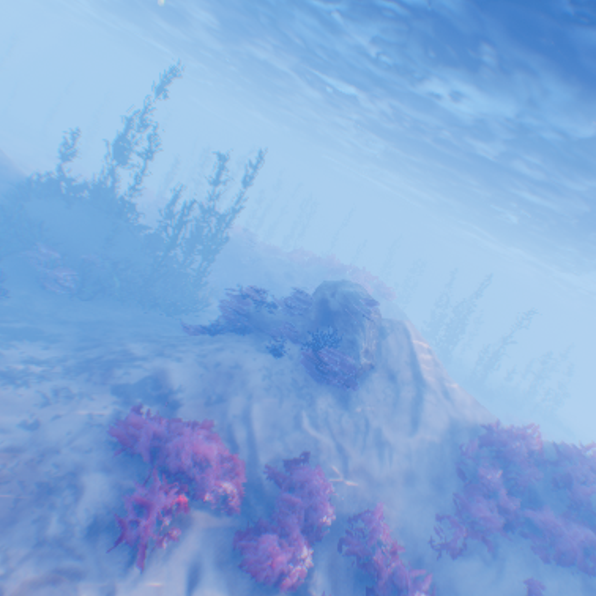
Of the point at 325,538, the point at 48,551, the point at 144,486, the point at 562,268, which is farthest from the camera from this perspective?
the point at 562,268

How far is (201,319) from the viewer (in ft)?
71.2

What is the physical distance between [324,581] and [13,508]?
5.41 m

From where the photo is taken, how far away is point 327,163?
209 ft

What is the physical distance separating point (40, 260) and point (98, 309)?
124 inches

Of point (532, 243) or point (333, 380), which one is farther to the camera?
point (532, 243)

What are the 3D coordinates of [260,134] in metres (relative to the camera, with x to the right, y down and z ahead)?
(-4.74, -23.11, 72.91)

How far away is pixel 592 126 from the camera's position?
15055mm

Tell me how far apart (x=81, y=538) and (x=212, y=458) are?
248 cm

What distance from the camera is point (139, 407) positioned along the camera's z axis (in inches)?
418

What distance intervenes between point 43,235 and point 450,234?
58115 millimetres

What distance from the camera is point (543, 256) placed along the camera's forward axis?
44.6 m

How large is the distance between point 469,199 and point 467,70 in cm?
2246

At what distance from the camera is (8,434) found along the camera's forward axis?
10.0 m

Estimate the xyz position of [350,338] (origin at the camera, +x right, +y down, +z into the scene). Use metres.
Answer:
(1.57, 1.14, 14.13)

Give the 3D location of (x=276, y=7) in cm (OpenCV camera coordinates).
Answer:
(-70, -1154, 2036)

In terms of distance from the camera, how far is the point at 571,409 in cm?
5689

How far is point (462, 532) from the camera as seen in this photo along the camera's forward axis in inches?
431

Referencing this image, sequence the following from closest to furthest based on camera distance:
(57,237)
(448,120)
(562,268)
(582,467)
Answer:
(582,467)
(57,237)
(448,120)
(562,268)

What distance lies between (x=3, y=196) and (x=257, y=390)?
15138mm

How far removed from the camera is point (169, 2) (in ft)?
94.5

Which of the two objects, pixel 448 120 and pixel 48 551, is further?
pixel 448 120

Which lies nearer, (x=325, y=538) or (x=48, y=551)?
(x=48, y=551)
